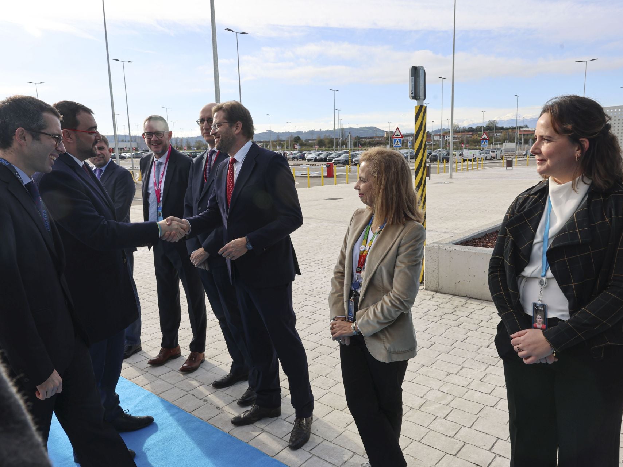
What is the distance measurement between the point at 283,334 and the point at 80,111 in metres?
2.16

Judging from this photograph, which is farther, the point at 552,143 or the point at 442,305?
the point at 442,305

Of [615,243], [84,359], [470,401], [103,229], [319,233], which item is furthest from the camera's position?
[319,233]

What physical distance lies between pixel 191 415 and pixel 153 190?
7.32 feet

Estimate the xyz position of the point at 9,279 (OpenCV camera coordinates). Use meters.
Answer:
(-1.33, 0.20, 2.05)

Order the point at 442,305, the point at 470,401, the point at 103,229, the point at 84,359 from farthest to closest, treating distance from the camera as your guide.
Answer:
the point at 442,305 → the point at 470,401 → the point at 103,229 → the point at 84,359

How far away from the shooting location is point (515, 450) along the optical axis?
93.6 inches

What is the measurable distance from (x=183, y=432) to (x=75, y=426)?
3.75ft

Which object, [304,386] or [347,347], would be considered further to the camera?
[304,386]

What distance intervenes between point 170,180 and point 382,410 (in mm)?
3045

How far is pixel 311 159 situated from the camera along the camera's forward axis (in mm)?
60907

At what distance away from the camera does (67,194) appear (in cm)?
293

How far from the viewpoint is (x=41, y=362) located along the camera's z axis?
83.0 inches

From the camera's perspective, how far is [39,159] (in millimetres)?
2346

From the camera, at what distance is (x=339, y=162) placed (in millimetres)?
50047

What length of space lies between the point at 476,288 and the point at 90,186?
481 centimetres

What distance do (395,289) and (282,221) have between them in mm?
1104

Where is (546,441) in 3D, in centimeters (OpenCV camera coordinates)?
(115, 102, 229)

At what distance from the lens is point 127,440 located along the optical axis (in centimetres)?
344

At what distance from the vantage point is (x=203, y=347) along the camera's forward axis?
4542mm

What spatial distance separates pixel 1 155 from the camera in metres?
2.26

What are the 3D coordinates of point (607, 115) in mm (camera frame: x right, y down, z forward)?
(1331, -532, 2105)

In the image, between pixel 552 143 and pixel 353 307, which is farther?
pixel 353 307
